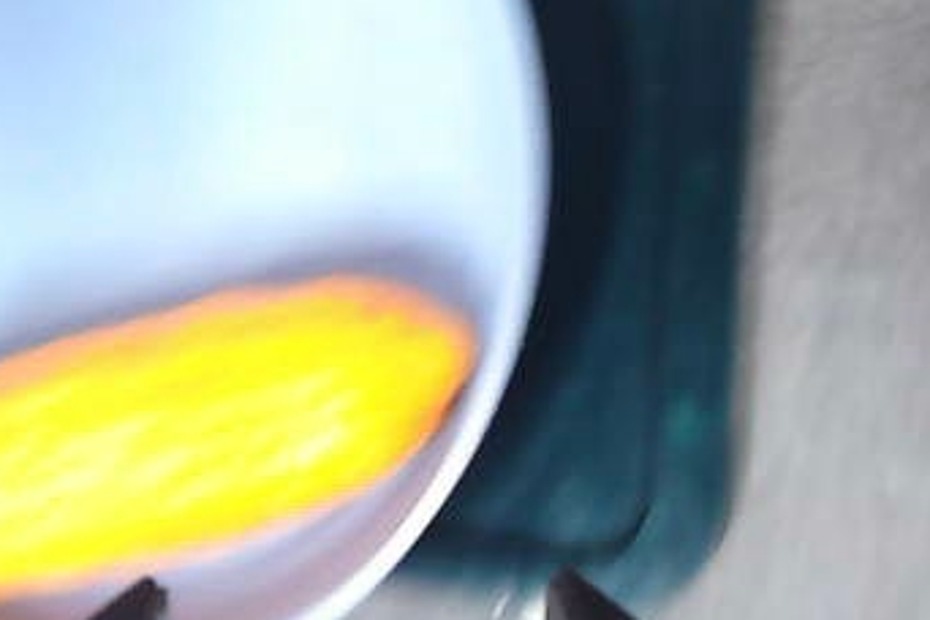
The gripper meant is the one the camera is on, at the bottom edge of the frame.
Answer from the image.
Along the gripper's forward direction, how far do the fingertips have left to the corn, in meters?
0.089 m
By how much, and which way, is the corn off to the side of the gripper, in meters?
left: 0.041 m
